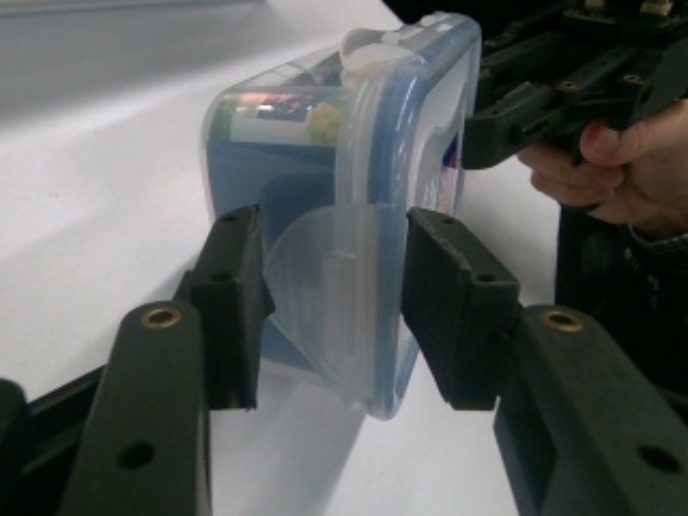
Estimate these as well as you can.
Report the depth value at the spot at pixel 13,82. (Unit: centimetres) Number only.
15.1

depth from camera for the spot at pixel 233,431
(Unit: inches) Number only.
5.3

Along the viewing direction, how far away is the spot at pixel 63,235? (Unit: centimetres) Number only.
13.3

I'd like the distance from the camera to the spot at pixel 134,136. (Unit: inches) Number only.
6.8

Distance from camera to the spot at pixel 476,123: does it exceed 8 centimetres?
Yes.

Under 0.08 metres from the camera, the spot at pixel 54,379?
No.

